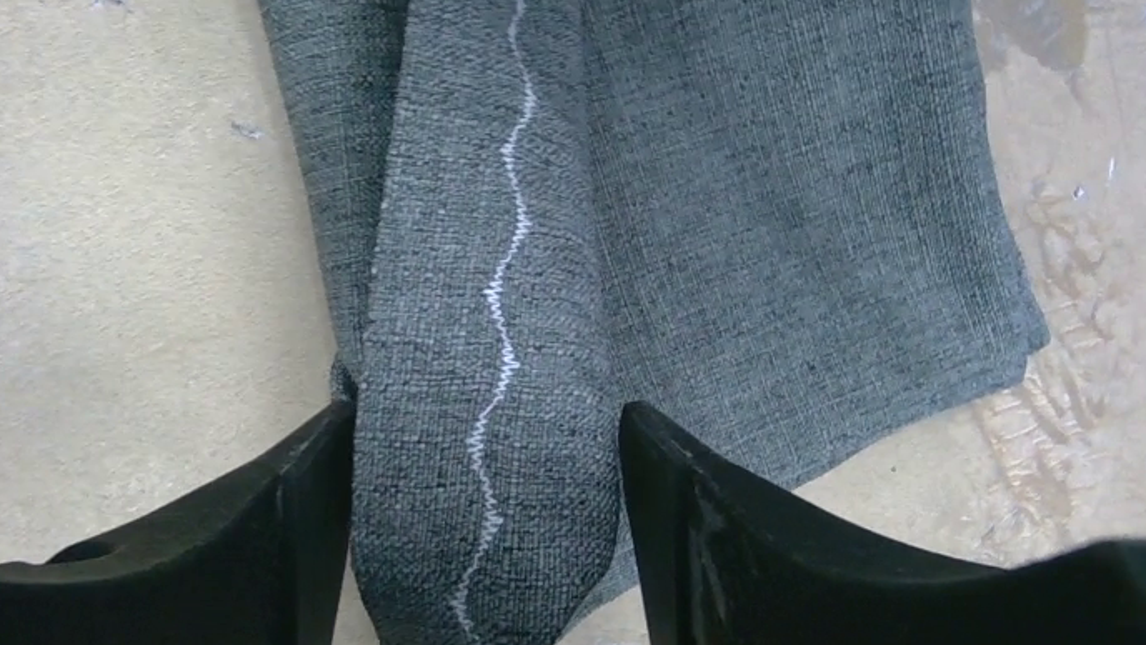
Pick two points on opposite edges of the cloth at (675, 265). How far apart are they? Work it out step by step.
Physical size ≈ 16.0 cm
Endpoints: (335, 327), (999, 207)
Apparent size = √((999 - 335)² + (327 - 207)²) = 675 px
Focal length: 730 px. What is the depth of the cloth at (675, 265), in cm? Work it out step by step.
Depth = focal length · physical size / apparent size = 730 · 16.0 / 675 = 17.3 cm
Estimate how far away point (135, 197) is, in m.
0.153
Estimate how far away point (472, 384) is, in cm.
12.0
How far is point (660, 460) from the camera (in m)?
0.111
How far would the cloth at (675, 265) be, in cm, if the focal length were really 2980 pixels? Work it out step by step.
Depth = focal length · physical size / apparent size = 2980 · 16.0 / 675 = 70.6 cm
